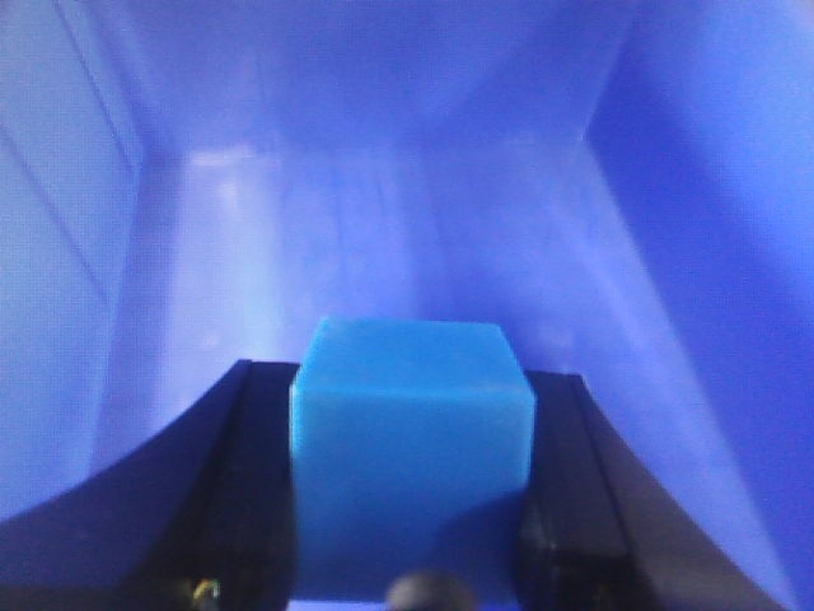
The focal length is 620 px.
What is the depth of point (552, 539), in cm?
7.2
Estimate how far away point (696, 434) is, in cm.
31.2
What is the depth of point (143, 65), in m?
0.36
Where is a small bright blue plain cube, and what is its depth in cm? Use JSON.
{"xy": [413, 413], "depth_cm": 8.5}
